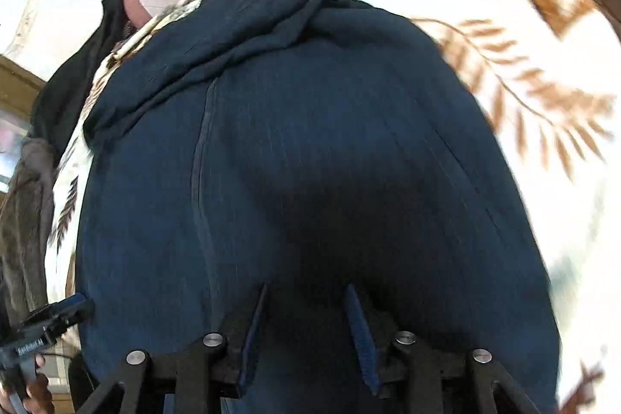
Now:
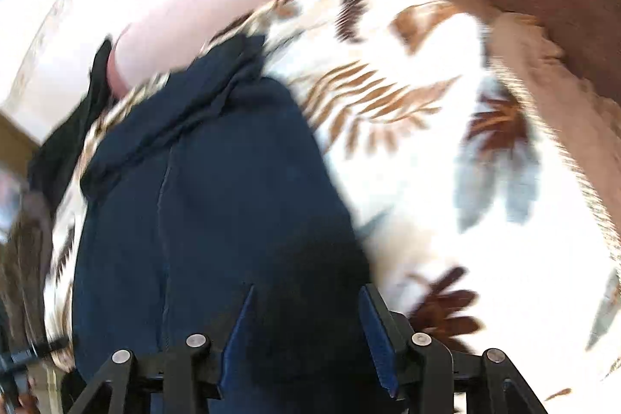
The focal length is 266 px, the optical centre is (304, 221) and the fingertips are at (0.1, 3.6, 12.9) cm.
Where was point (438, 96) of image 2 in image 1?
[597, 110]
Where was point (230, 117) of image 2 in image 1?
[308, 52]
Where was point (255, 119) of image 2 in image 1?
[360, 58]
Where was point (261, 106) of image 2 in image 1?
[366, 43]
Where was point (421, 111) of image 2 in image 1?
[592, 128]
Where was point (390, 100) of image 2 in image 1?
[551, 94]
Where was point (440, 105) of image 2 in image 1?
[610, 129]
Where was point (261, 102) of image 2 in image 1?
[367, 37]
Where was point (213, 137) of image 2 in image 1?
[281, 75]
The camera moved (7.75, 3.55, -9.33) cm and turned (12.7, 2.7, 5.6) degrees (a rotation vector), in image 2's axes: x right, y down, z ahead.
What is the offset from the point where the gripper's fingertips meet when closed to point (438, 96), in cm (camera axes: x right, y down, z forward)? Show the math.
Same point in image 1: (597, 110)
Lens distortion: too large to triangulate
Estimated depth ≈ 20.6 cm
Right of the camera ≈ 12.6 cm
Down from the camera ≈ -11.7 cm
From the fingertips = (right, down, depth) - fingertips = (12.6, -11.7, 20.6) - (0.1, 3.6, 12.9) = (12.5, -15.3, 7.7) cm
Between the fingers? no
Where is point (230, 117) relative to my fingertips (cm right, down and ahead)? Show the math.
Same point in image 1: (308, 52)
Lens distortion: too large to triangulate
Estimated depth ≈ 30.3 cm
Right of the camera ≈ -9.1 cm
Down from the camera ≈ -12.9 cm
From the fingertips = (right, down, depth) - fingertips = (-9.1, -12.9, 30.3) - (0.1, 3.6, 12.9) = (-9.2, -16.5, 17.4) cm
Between the fingers? no
